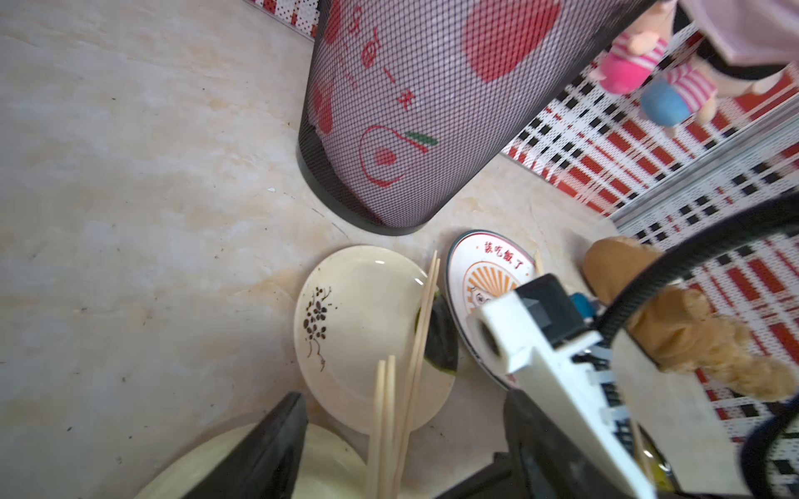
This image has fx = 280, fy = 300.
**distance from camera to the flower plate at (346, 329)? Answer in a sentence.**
The camera sees the flower plate at (346, 329) at a depth of 23.6 centimetres.

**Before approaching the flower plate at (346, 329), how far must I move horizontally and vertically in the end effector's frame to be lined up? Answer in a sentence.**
The in-plane displacement from the gripper axis to the flower plate at (346, 329) amounts to 4.8 centimetres left and 7.6 centimetres down.

